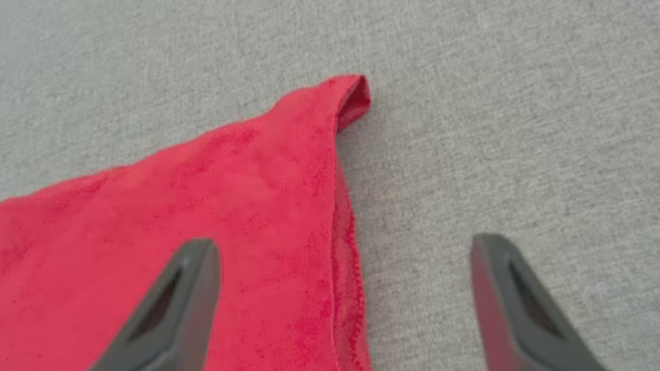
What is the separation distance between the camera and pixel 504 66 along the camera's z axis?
0.242 metres

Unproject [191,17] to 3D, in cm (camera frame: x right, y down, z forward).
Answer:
(-7.2, -8.7, 33.2)

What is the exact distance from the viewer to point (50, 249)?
0.271m

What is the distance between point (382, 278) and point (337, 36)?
0.119 meters

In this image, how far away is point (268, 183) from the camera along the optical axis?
24.5 cm

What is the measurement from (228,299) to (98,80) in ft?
0.554

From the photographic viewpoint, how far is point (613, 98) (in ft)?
0.719

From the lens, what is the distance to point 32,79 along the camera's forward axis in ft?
1.182

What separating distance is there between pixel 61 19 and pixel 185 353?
0.360m

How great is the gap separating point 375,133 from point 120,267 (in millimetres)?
116

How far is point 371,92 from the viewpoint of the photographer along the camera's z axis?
0.846 ft

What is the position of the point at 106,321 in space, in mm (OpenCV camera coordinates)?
(-87, 53, 245)

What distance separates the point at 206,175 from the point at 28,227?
0.291 feet

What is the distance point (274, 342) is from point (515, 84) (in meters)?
0.127

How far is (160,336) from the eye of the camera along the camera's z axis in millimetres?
83

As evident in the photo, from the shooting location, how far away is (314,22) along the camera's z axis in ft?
0.965

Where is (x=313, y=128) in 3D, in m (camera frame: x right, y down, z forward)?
(-0.006, -0.021, 0.242)

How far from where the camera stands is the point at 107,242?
10.32 inches
